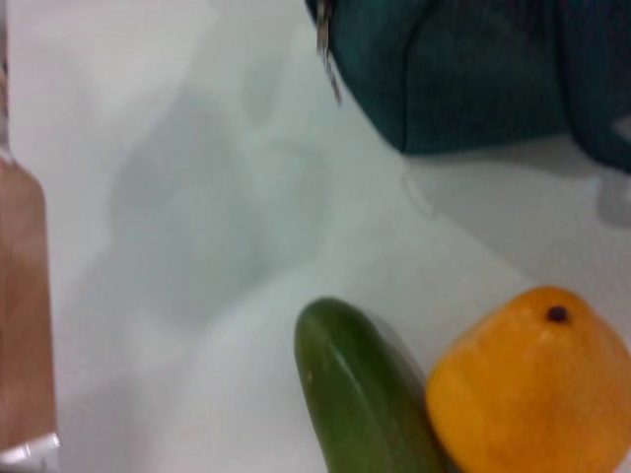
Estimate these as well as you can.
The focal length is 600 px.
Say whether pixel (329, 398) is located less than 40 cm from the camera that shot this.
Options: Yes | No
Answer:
Yes
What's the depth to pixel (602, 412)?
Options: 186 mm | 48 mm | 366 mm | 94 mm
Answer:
186 mm
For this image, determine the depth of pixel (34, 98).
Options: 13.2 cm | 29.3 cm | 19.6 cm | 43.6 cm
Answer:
43.6 cm
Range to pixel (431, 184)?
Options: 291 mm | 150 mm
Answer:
291 mm
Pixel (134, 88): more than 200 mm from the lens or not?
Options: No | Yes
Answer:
Yes
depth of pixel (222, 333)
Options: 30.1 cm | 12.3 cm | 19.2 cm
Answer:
30.1 cm
